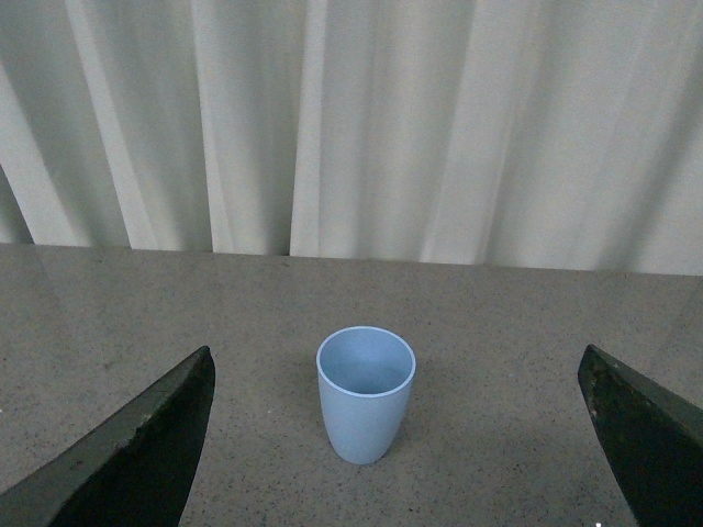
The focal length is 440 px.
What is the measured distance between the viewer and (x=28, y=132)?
0.58m

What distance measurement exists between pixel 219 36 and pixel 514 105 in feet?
1.18

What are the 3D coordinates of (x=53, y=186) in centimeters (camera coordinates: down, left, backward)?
(-12.0, 42.8, -62.4)

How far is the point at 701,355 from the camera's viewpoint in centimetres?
51.1

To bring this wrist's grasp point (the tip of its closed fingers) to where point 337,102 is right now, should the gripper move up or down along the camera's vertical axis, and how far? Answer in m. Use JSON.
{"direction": "up", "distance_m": 0.228}

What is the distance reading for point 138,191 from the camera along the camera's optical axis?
24.17 inches

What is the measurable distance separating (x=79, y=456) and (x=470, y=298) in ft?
1.89

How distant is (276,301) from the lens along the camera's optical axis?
58.4 cm

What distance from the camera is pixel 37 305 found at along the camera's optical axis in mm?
565

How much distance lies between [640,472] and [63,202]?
753 mm

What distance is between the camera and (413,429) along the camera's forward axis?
1.349 feet

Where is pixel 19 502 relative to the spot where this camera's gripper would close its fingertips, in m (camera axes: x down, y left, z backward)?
(0.010, 0.053, 0.043)

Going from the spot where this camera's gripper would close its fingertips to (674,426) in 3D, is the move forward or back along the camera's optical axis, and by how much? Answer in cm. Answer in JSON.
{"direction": "back", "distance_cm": 2.9}

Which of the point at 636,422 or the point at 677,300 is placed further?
the point at 677,300

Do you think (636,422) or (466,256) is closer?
(636,422)

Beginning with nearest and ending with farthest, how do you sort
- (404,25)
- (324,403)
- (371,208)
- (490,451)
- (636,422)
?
(636,422), (324,403), (490,451), (404,25), (371,208)

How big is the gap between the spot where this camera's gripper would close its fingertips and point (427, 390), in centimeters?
37.4

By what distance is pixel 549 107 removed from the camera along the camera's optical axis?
541 mm

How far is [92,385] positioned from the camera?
447 millimetres

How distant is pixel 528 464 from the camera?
38.0 centimetres

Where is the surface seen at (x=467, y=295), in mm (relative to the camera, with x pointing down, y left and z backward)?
(36, -161, -608)

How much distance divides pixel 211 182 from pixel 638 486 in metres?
0.60

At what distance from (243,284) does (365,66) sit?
1.075 ft

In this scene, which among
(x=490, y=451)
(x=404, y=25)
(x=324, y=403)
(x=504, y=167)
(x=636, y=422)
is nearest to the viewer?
(x=636, y=422)

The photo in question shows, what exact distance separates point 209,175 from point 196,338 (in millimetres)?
229

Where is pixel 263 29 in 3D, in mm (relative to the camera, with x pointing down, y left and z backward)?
(-287, 105, -519)
